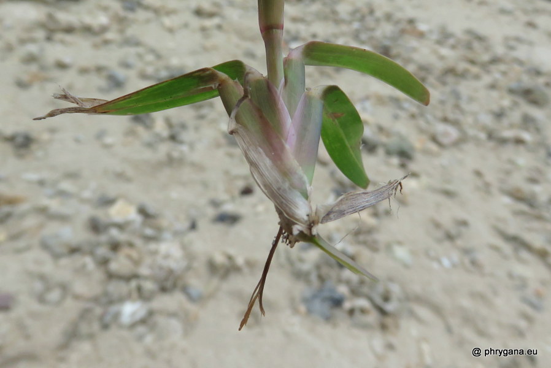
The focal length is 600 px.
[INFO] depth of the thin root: 9.3 cm
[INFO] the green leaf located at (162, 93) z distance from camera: 9.5 cm
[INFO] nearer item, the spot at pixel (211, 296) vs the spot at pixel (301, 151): the spot at pixel (301, 151)
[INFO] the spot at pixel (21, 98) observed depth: 31.6 cm
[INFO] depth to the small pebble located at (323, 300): 25.2 cm
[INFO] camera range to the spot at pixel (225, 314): 24.0 cm
